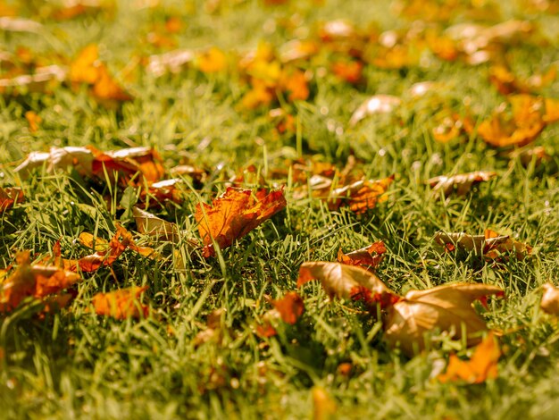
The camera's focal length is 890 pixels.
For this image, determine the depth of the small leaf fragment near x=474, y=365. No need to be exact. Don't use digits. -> fifty-five centimetres
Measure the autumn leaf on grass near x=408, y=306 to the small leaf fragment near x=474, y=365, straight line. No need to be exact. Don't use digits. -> seven centimetres
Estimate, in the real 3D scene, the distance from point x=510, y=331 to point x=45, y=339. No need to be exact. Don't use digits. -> thirty-one centimetres
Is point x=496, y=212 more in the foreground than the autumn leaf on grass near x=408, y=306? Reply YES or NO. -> NO
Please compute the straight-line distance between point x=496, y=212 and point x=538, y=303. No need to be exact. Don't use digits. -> sixteen centimetres
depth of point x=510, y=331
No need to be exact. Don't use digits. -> fifty-nine centimetres
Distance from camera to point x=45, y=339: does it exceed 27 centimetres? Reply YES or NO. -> YES
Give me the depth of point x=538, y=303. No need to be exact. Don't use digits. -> sixty-one centimetres
